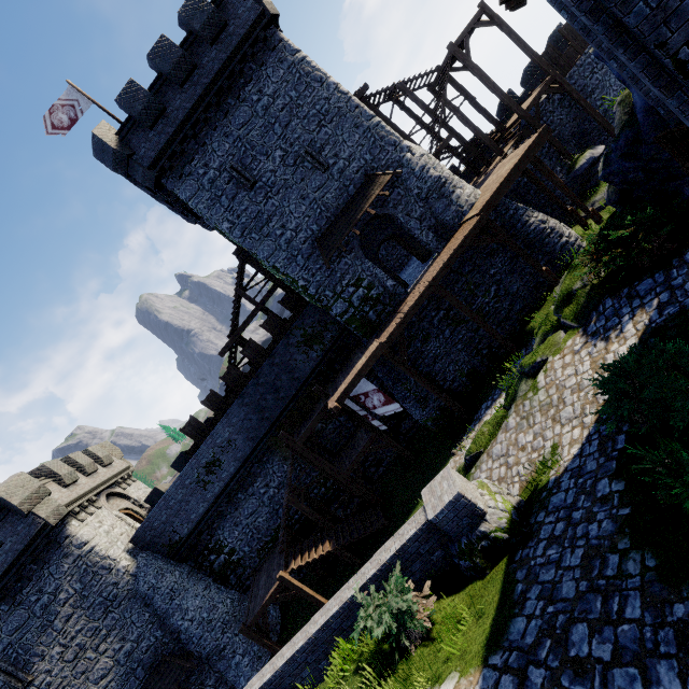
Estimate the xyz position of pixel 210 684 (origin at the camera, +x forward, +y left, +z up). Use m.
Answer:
(18.95, 7.37, -18.69)

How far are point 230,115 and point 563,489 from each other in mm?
21035

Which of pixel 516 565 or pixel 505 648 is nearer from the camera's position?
pixel 505 648

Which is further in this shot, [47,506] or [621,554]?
[47,506]

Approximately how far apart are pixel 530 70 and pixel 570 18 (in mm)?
24682

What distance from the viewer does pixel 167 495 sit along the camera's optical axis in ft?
66.8

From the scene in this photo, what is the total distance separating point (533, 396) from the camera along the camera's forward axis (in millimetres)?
10906

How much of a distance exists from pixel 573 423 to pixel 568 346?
2.93 metres

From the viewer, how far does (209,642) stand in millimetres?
18516

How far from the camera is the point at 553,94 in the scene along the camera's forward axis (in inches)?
881

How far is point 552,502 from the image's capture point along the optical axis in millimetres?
7441

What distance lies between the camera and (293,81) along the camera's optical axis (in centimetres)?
1784

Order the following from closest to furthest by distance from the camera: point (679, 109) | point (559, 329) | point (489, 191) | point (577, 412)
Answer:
point (679, 109)
point (577, 412)
point (559, 329)
point (489, 191)

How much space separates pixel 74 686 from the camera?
17594 mm

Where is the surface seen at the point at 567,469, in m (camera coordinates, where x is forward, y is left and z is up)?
(7.91, -5.13, -2.88)

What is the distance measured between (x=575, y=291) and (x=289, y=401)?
51.0 ft

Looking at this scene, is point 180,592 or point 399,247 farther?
point 399,247

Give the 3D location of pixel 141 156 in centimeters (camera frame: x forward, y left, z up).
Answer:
(1722, 1014, 939)

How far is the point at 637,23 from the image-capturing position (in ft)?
13.8

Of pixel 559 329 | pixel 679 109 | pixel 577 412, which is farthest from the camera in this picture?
pixel 559 329

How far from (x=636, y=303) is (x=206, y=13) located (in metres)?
21.7

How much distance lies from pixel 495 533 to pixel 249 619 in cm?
1505

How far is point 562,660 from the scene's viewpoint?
175 inches
